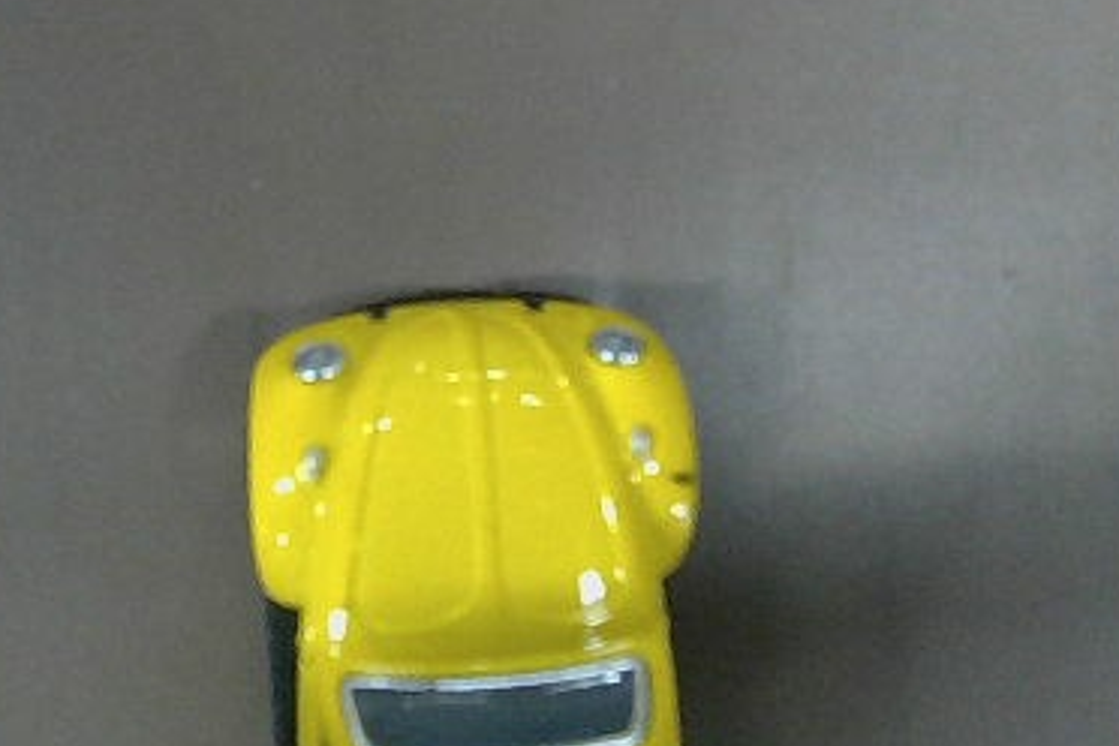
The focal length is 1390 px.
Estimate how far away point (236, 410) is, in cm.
16.6
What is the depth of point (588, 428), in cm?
14.3
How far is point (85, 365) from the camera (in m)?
0.165
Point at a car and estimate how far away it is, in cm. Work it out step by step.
Location: (473, 464)
Edges: (295, 679), (670, 675)
Size in the image = √((670 - 295)² + (679 - 675)²) = 375 px
True size ≈ 3.7 cm
Depth = focal length · true size / size in the image = 1390 · 3.7 / 375 = 13.7 cm
